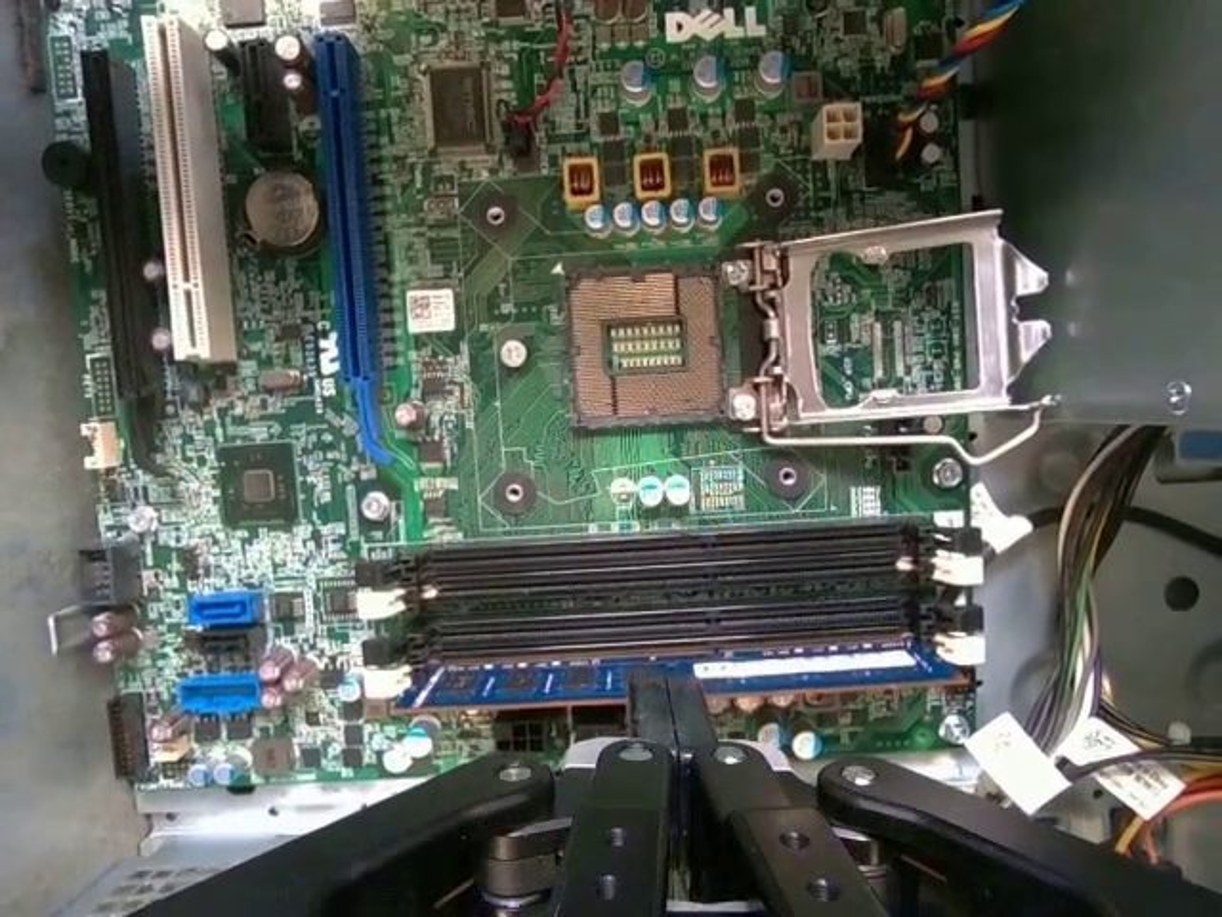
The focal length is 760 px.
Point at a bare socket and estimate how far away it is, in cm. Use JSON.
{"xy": [644, 342], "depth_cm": 20.4}
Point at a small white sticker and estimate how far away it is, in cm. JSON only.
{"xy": [432, 308], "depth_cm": 20.5}
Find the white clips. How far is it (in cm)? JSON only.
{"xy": [384, 679], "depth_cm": 19.5}
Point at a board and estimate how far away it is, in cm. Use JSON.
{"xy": [516, 411], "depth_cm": 20.7}
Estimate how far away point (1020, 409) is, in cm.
17.8
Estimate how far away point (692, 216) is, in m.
0.197
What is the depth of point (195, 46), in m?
0.193
